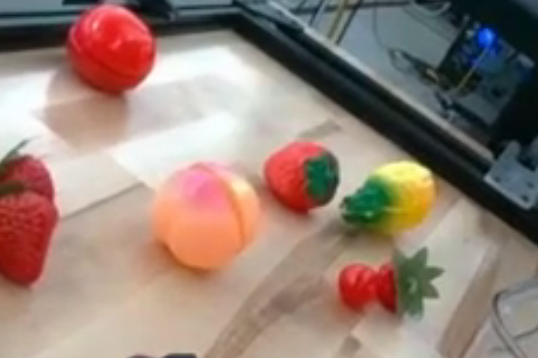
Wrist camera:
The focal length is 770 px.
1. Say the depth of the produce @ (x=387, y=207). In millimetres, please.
517
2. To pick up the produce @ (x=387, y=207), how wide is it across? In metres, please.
0.06
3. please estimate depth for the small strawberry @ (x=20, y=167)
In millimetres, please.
332
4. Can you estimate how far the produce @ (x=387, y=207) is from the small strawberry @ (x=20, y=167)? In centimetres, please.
25
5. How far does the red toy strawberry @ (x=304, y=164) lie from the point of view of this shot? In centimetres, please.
48
